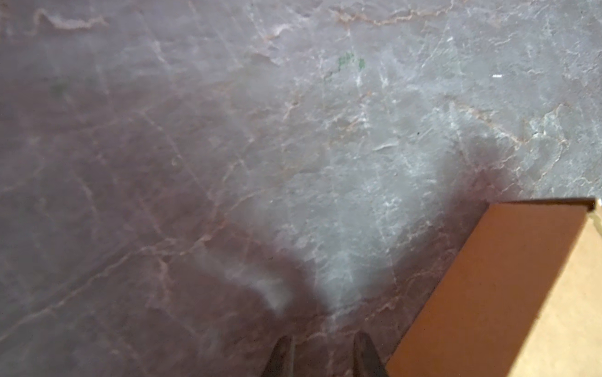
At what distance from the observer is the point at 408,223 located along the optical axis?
124 millimetres

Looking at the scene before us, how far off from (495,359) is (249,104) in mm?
108

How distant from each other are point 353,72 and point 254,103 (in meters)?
0.042

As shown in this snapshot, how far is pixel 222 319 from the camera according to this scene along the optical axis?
101mm

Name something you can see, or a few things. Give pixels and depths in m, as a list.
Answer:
- paper box (554, 332): 0.092 m

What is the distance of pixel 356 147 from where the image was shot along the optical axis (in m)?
0.119

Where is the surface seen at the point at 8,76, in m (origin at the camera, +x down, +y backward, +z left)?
(-0.028, -0.087, 0.077)

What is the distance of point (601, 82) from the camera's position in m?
0.175

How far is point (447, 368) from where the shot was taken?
101mm

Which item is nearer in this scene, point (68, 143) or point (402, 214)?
point (68, 143)

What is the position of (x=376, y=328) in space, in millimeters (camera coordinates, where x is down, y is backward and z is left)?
(49, -117, -29)

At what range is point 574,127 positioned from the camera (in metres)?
0.163

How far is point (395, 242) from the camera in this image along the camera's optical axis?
0.400ft

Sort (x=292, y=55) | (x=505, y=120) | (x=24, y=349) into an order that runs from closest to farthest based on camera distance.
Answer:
1. (x=24, y=349)
2. (x=292, y=55)
3. (x=505, y=120)

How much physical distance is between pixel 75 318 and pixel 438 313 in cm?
11.7

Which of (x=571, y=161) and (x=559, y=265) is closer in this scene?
(x=559, y=265)

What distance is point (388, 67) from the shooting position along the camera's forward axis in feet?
0.411
